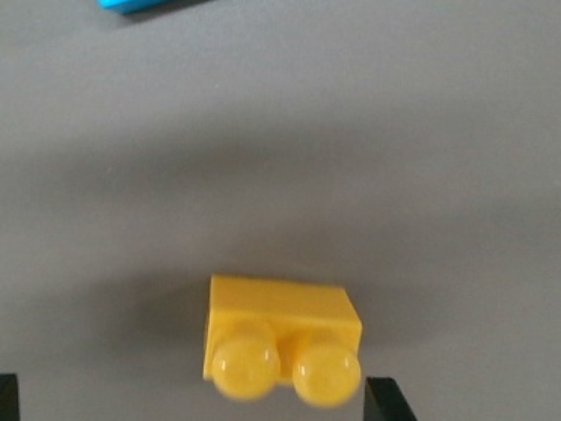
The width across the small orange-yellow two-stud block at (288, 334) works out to 61mm.
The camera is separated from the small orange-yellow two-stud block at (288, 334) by 233mm.
